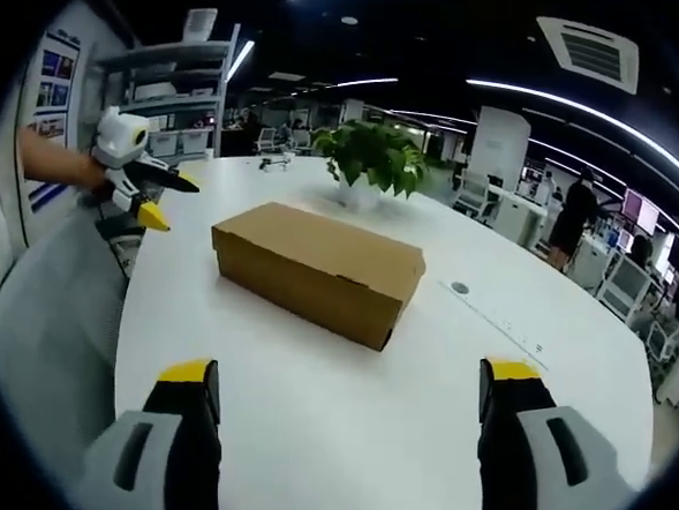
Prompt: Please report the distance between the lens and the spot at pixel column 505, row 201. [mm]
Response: 2444

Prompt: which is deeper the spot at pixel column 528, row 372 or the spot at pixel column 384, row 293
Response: spot at pixel column 384, row 293

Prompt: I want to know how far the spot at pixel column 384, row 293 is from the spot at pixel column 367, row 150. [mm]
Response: 518

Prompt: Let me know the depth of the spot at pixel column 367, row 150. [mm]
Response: 645

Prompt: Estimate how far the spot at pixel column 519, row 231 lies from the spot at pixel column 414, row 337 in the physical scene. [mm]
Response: 2935

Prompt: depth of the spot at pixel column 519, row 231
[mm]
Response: 2360

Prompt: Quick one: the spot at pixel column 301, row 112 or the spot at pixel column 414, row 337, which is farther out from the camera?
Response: spot at pixel column 301, row 112

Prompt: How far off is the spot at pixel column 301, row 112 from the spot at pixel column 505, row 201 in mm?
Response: 5716

